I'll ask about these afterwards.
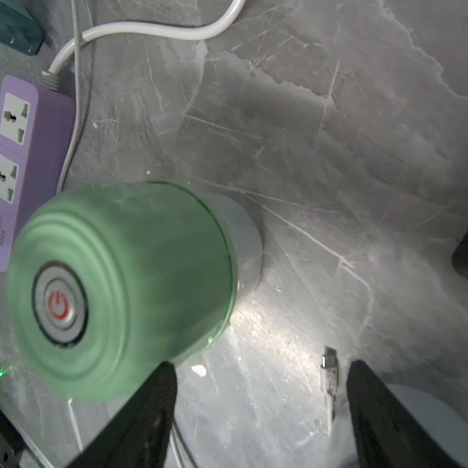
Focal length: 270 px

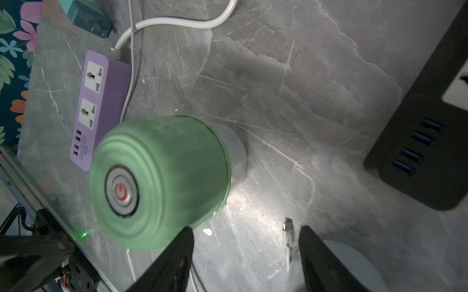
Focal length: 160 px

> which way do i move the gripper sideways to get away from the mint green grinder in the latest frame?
Right
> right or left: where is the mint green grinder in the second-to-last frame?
Left
